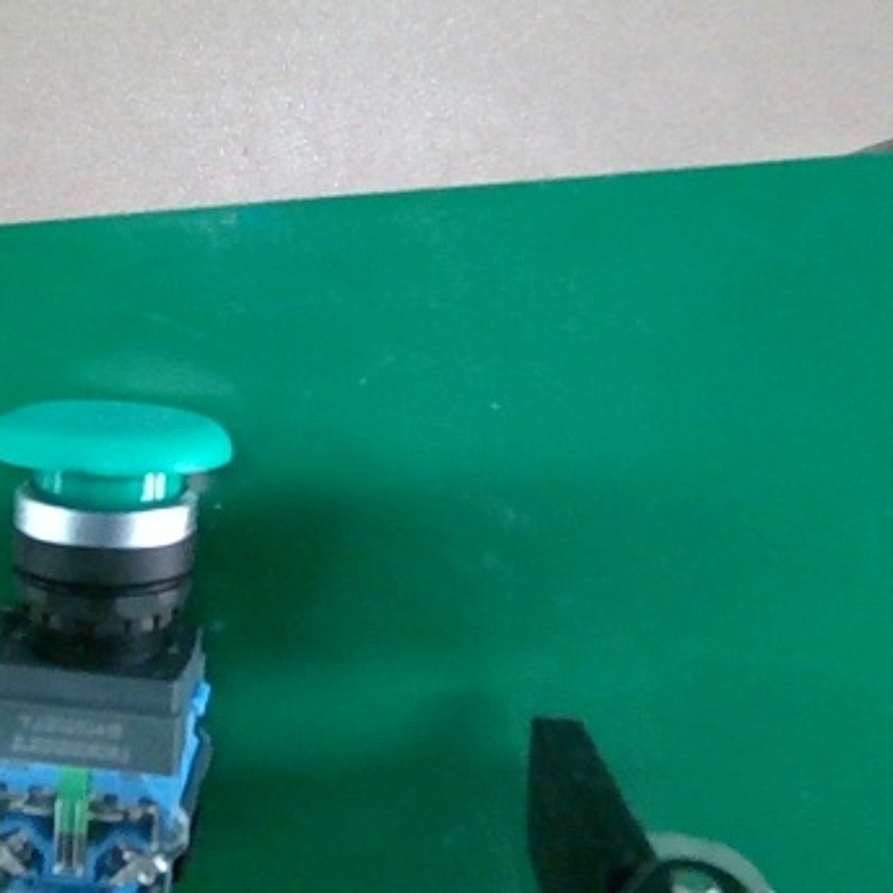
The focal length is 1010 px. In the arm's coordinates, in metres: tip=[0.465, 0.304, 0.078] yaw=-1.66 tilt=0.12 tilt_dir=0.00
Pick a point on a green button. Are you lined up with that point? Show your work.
Green button: pixel (86, 728)
Going straight down, the gripper lands at: (249, 715)
Gap right in the image ~ -0.021 m
Gap up in the image ~ 0.009 m
Image right, in the arm's axes = (cos(yaw), sin(yaw)) = (cos(-1.66), sin(-1.66)) = (-0.089, -0.996)
Image up, in the arm's axes = (-sin(yaw), cos(yaw)) = (0.996, -0.089)
Move = gap right * image right + gap up * image up = -0.021 * (-0.089, -0.996) + 0.009 * (0.996, -0.089) = (0.011, 0.020) m
Target = tip + move = (0.465, 0.304) + (0.011, 0.020) = (0.476, 0.324) m
Distance to move = sqrt(0.011**2 + 0.020**2) = 0.023 m
Lined up (within 0.02 m)? 0.023 >= 0.02, so no
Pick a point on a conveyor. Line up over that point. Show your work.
Conveyor: pixel (722, 450)
Going straight down, the gripper lands at: (249, 715)
Gap right in the image ~ 0.084 m
Gap up in the image ~ 0.046 m
Image right, in the arm's axes = (cos(yaw), sin(yaw)) = (cos(-1.66), sin(-1.66)) = (-0.089, -0.996)
Image up, in the arm's axes = (-sin(yaw), cos(yaw)) = (0.996, -0.089)
Move = gap right * image right + gap up * image up = 0.084 * (-0.089, -0.996) + 0.046 * (0.996, -0.089) = (0.038, -0.088) m
Target = tip + move = (0.465, 0.304) + (0.038, -0.088) = (0.503, 0.216) m
Distance to move = sqrt(0.038**2 + (-0.088)**2) = 0.096 m
Lined up already (within 0.02 m)? 0.096 >= 0.02, so no
